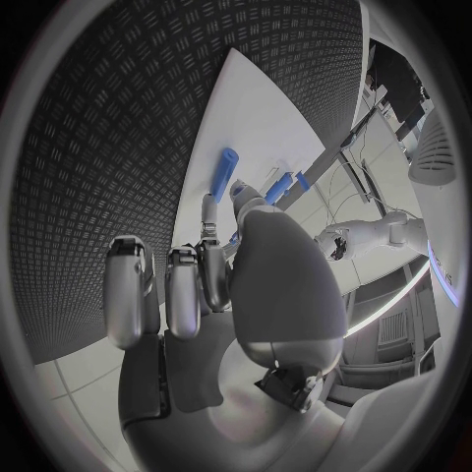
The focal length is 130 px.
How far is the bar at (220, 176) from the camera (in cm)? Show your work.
True span ≈ 4.0 cm
Edges: (213, 195), (232, 151)
Span in the image = √((232 − 213)² + (195 − 151)²) = 48 px
Distance from the camera = focal length × true span / span in the image = 130 × 4.0 / 48 = 10.8 cm
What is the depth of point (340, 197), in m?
1.189
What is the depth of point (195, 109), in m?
0.066
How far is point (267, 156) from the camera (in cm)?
15.7
